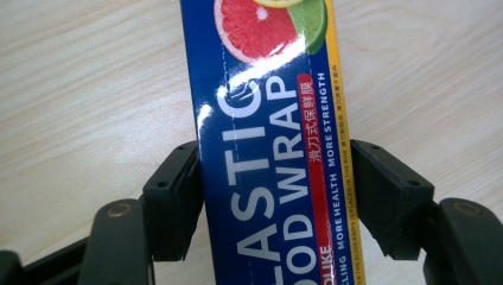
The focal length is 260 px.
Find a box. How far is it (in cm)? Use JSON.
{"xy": [261, 44], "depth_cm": 8.3}
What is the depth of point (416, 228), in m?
0.07
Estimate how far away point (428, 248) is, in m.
0.06
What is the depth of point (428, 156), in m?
0.15
